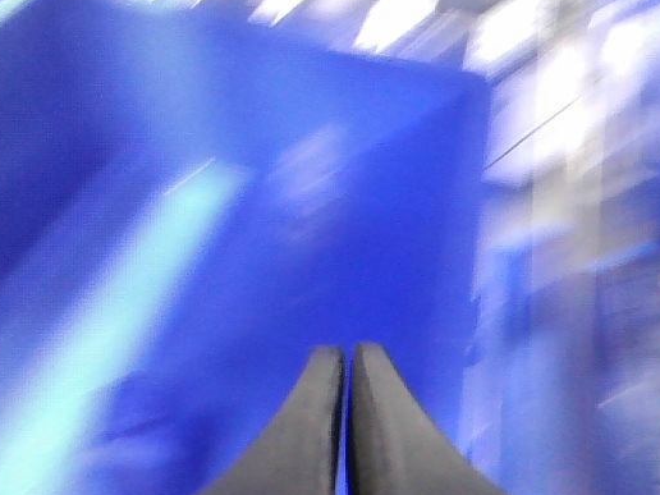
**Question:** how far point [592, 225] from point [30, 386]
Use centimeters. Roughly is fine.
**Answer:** The distance is about 48 centimeters.

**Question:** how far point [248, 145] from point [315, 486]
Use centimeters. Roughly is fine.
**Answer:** The distance is about 48 centimeters.

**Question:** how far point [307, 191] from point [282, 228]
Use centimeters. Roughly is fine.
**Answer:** The distance is about 4 centimeters.

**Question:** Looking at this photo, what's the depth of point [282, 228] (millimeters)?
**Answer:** Maybe 560 millimeters.

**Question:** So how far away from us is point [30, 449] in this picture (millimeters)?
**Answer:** Looks like 406 millimeters.

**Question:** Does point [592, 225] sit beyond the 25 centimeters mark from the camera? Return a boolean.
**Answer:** true

